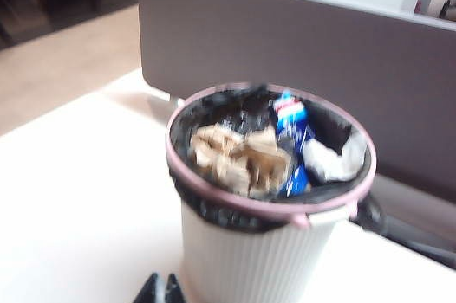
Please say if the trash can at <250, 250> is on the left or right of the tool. right
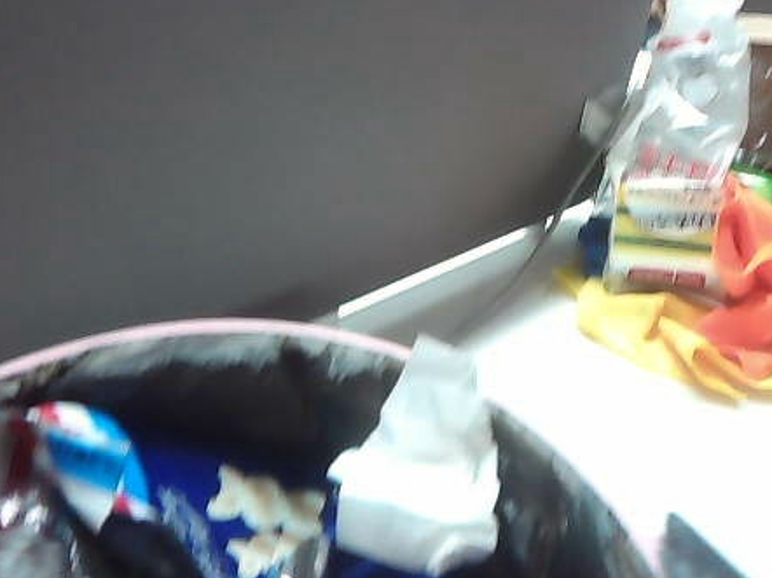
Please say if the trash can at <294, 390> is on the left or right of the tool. left
